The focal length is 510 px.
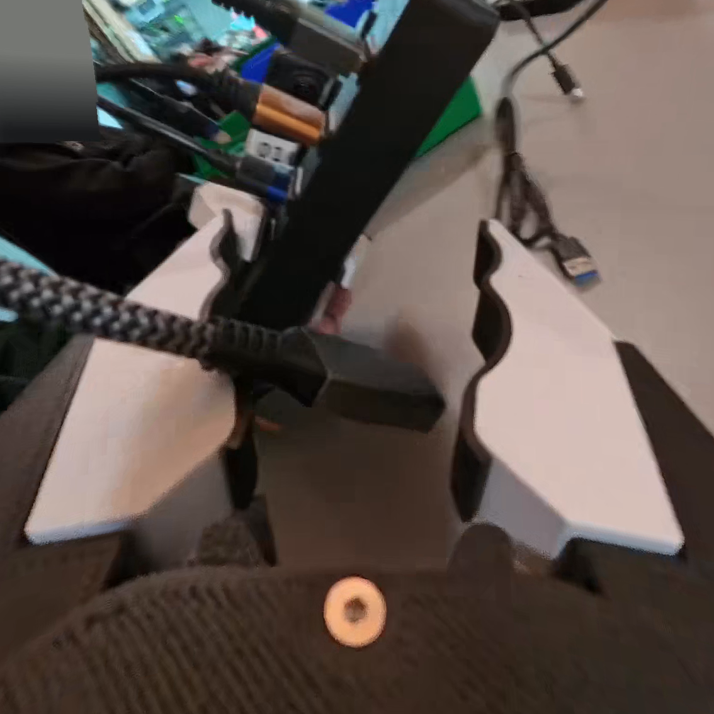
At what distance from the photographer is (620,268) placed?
0.774 ft

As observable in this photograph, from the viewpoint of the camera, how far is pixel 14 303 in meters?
0.064

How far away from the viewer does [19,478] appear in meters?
0.071

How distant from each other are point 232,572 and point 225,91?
0.111 metres

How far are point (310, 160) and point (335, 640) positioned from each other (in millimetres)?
116

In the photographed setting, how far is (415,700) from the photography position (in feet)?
0.168

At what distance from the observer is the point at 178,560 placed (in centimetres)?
7.5

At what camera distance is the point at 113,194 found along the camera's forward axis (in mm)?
923

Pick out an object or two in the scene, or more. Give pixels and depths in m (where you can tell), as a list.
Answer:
- blue plug (581,262): 0.250 m
- braided cable (362,383)
- hub (381,128): 0.118 m

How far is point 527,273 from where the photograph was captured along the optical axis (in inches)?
4.12

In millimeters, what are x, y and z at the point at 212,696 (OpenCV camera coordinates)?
(-13, 28, 51)

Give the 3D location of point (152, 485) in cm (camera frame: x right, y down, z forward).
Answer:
(-2.6, 1.5, 7.0)

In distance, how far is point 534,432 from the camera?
7.6cm
